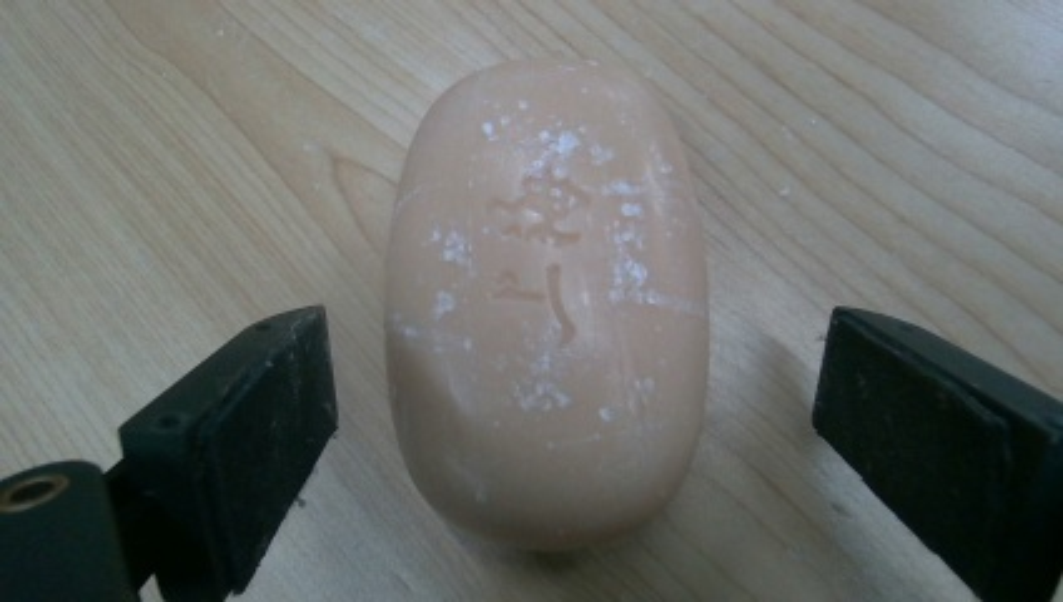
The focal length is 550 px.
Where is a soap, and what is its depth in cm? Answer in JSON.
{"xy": [547, 294], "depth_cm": 8.7}
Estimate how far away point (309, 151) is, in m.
0.129
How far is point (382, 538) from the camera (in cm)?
10.7
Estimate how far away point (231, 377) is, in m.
0.069
